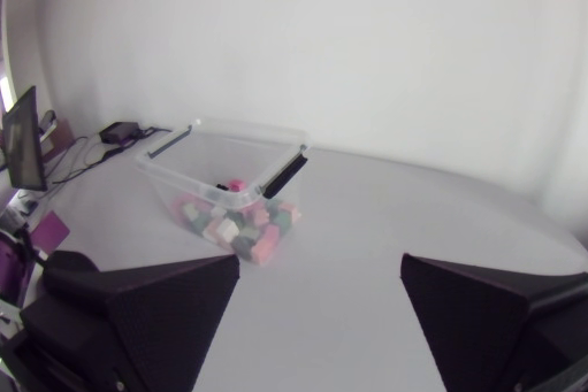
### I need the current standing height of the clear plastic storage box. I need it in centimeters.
17.6 cm

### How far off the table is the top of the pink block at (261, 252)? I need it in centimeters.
3.8 cm

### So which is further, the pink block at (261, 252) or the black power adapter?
the black power adapter

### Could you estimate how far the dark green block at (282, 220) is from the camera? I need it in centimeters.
45.4 cm

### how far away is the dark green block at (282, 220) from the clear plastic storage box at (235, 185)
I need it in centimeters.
13.8 cm

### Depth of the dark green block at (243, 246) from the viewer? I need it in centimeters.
40.0 cm

